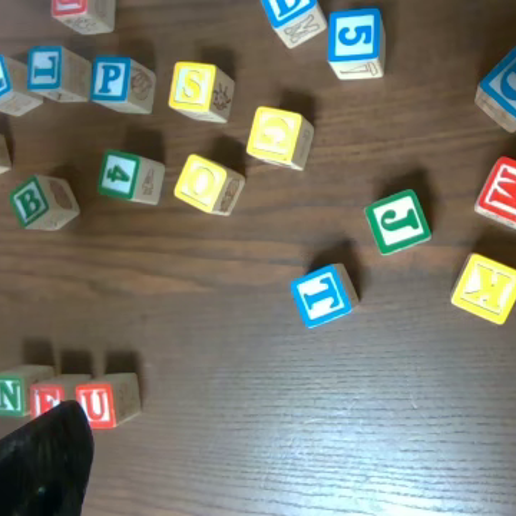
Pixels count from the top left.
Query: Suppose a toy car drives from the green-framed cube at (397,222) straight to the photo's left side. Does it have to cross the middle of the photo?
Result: yes
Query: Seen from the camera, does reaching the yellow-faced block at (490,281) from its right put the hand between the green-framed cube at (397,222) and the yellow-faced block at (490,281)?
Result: no
